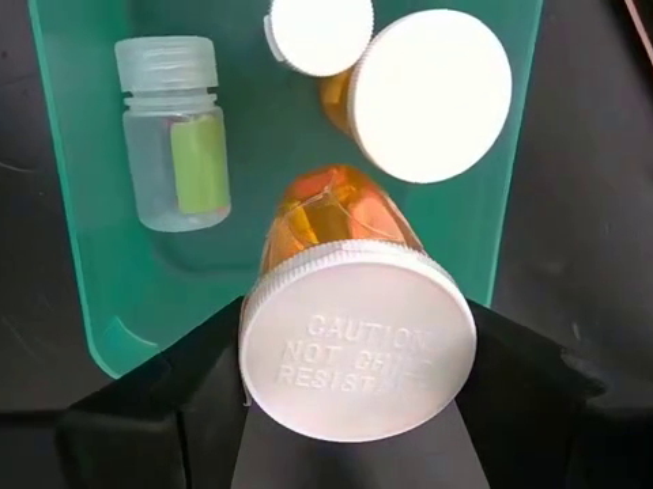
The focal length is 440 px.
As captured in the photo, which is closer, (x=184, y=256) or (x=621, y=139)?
(x=184, y=256)

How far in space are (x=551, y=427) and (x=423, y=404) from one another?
0.029 meters

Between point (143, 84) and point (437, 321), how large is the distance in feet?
0.376

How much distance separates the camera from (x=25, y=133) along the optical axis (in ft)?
0.553

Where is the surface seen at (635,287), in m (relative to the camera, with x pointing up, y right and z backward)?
(-0.025, 0.180, -0.260)

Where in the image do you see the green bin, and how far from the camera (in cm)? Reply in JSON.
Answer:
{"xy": [86, 272], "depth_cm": 13.2}

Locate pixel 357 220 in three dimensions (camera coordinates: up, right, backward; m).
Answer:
(0.006, 0.007, -0.105)

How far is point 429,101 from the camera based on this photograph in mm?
133

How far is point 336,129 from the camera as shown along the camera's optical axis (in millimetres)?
190

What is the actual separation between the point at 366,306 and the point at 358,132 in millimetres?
68

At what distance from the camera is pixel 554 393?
64 millimetres

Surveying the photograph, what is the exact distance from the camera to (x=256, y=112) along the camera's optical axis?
0.595ft

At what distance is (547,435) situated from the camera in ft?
0.216

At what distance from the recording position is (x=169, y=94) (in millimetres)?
141

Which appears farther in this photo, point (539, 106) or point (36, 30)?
point (539, 106)

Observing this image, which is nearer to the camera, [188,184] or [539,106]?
[188,184]

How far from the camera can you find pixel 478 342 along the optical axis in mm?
84

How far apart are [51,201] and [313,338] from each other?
0.152 metres
